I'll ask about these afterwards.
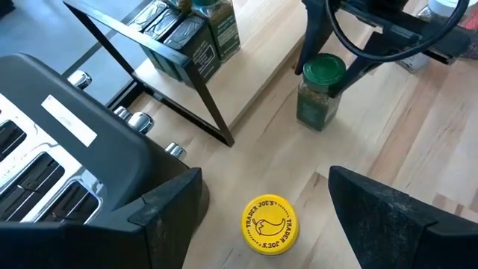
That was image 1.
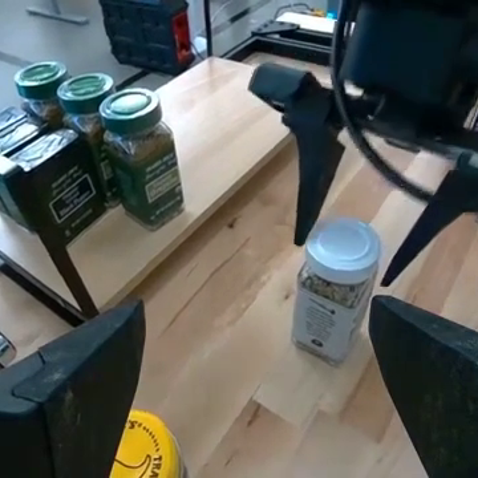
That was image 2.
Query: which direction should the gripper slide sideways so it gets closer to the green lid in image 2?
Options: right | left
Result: left
